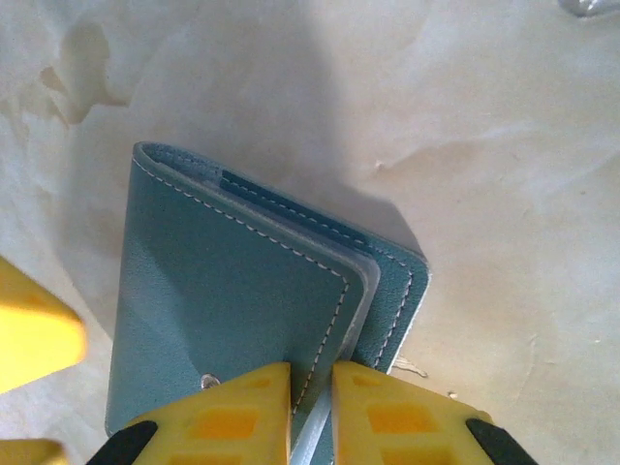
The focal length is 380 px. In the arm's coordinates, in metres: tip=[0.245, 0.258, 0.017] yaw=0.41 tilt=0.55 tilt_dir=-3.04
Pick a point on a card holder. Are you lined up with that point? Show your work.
Card holder: at (223, 281)
Spot straight below the gripper: (312, 380)
Error right in the image ≈ -0.021 m
Error up in the image ≈ 0.024 m
Image right, in the arm's axes = (cos(yaw), sin(yaw)) = (cos(0.41), sin(0.41)) = (0.917, 0.399)
Image up, in the arm's axes = (-sin(yaw), cos(yaw)) = (-0.399, 0.917)
Move = error right * image right + error up * image up = -0.021 * (0.917, 0.399) + 0.024 * (-0.399, 0.917) = (-0.029, 0.014) m
Target = tip + move = (0.245, 0.258) + (-0.029, 0.014) = (0.216, 0.272) m
Length of the move = sqrt((-0.029)^2 + 0.014^2) = 0.032 m
Lined up (within 0.02 m)? 0.032 >= 0.02, so no
